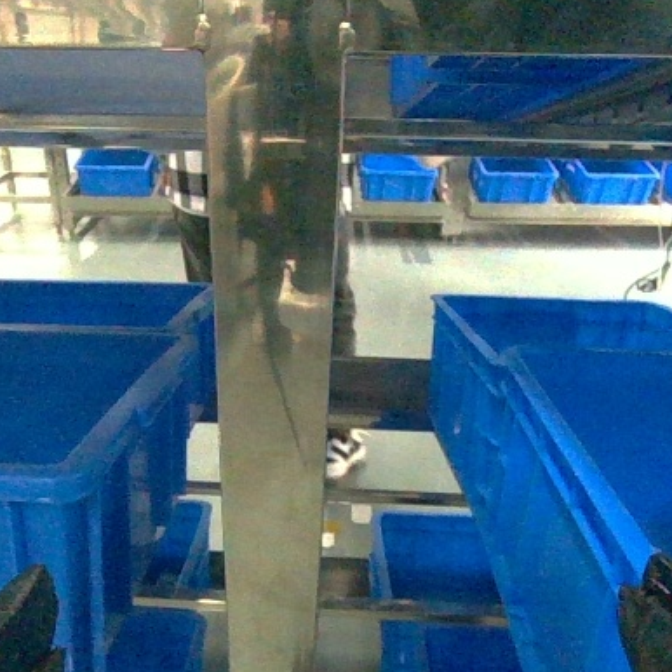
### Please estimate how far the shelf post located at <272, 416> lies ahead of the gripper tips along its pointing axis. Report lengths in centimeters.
13 centimeters

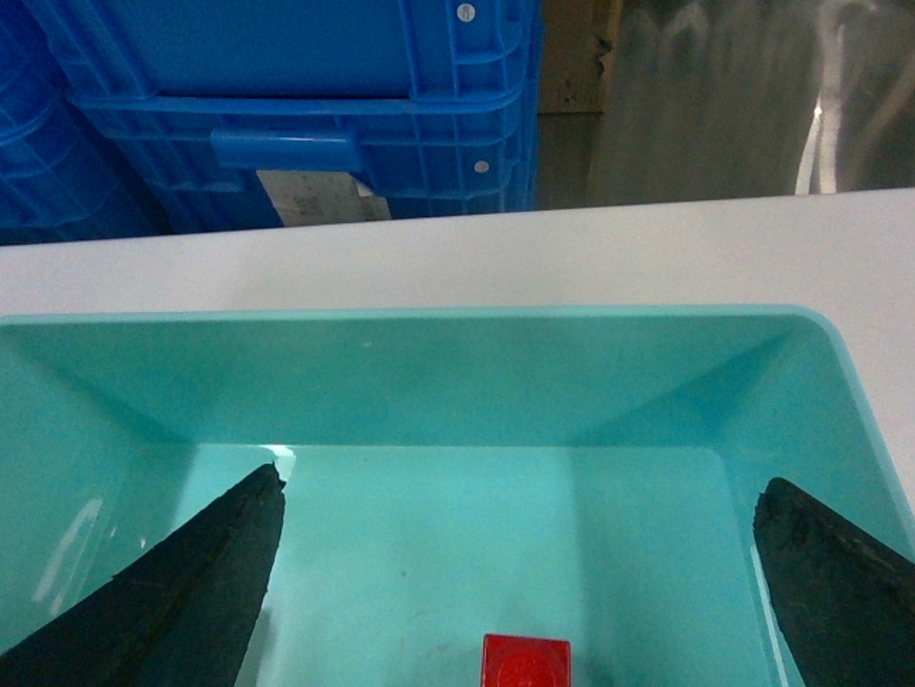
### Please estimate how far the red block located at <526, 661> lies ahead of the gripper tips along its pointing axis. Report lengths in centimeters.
3 centimeters

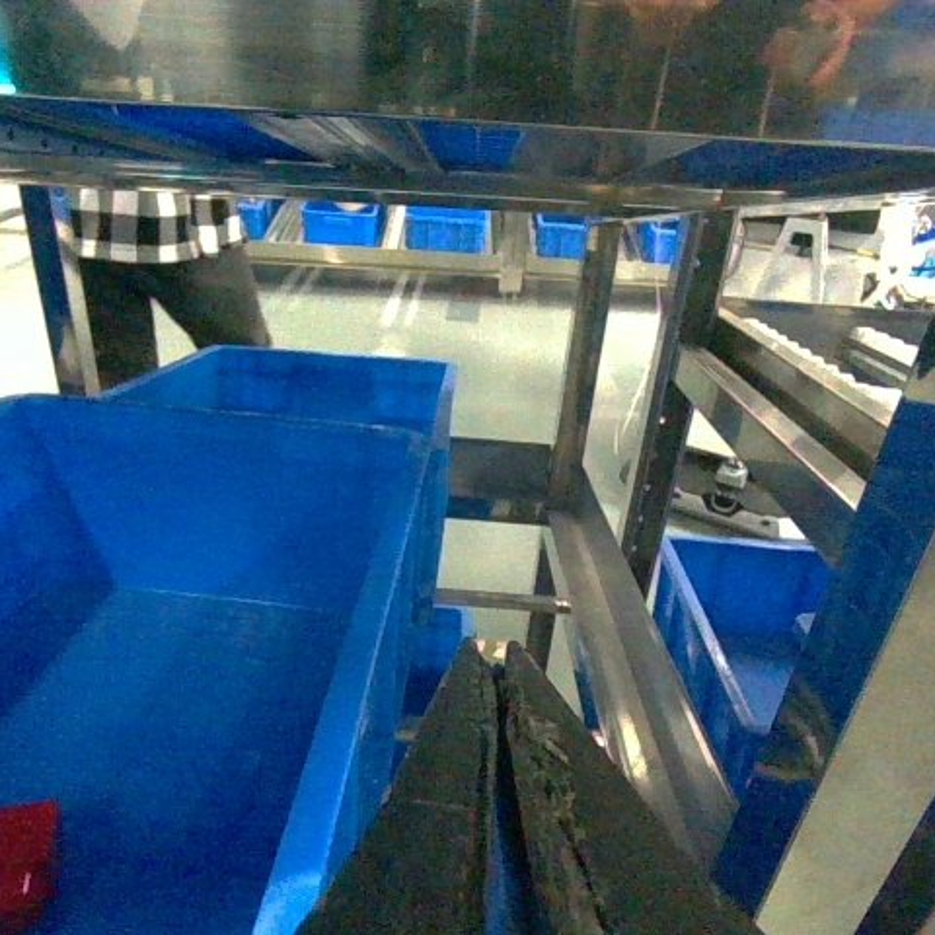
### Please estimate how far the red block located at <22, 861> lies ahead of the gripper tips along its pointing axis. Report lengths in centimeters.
15 centimeters

